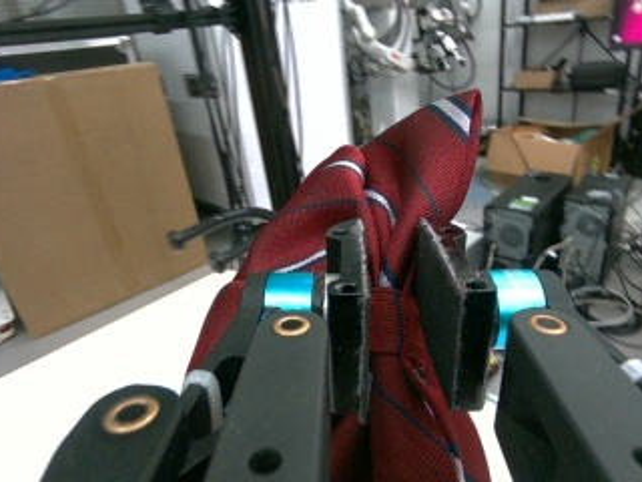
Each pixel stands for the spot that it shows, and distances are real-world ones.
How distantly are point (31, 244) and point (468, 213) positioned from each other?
1.926 meters

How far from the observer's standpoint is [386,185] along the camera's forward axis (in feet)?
0.465

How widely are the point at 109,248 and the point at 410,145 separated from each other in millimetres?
1864

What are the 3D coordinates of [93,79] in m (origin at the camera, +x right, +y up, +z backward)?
(-0.806, 0.575, -1.590)

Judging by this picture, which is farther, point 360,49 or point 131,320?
point 360,49

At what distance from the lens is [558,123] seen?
2.489m

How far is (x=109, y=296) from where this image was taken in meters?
1.846

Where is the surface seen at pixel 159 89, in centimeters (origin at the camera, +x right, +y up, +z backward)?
(-62.6, 59.2, -173.4)

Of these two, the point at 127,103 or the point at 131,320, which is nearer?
the point at 131,320

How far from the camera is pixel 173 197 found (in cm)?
189.9

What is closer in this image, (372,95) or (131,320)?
(131,320)

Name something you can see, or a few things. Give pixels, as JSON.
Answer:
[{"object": "tie", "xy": [394, 302]}]

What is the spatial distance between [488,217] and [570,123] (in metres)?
1.472

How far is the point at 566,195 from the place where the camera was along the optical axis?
1463mm

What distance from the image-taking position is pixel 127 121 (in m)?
1.699

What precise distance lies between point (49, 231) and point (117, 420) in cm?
187.1

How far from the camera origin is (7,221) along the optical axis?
1.571 meters

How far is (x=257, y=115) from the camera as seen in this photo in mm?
1254
